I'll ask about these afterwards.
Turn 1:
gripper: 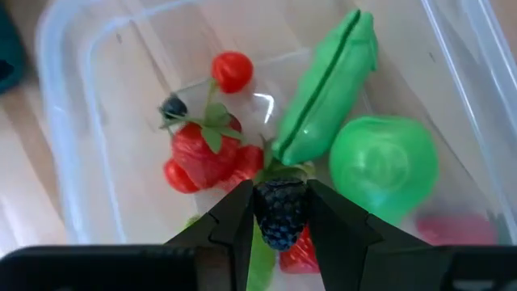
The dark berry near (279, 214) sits 9 cm from the camera.
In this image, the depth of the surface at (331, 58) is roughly 13 cm.
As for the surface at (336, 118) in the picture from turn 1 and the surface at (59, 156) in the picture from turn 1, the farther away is the surface at (59, 156) in the picture from turn 1.
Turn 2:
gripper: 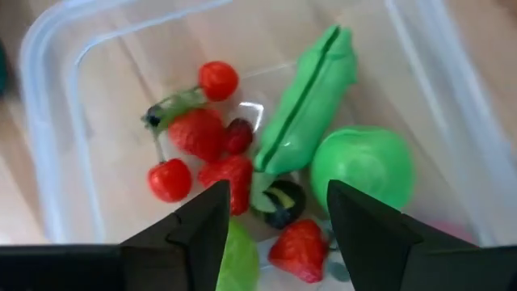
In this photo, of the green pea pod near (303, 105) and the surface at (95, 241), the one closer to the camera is the green pea pod near (303, 105).
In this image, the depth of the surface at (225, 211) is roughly 9 cm.
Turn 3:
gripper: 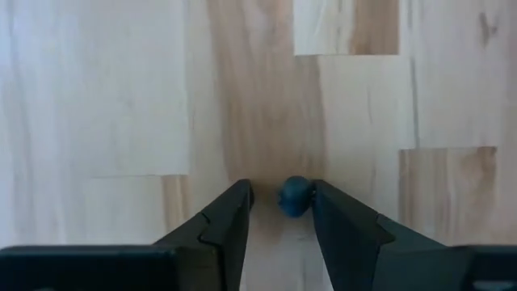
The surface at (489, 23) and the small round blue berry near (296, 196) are 11 cm apart.
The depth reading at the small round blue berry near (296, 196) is 10 cm.
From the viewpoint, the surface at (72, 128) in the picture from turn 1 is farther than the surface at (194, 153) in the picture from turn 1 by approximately 4 cm.
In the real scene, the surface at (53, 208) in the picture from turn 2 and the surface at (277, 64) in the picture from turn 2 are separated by 17 cm, point to point.
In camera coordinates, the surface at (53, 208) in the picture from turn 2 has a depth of 16 cm.
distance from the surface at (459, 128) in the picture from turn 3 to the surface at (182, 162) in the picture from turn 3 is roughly 12 cm
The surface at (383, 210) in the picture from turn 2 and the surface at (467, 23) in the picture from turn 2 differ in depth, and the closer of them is the surface at (383, 210) in the picture from turn 2.
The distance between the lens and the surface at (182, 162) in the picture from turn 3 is 11 cm.
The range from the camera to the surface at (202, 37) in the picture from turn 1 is 17 cm.
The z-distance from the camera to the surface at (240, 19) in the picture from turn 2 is 18 cm.
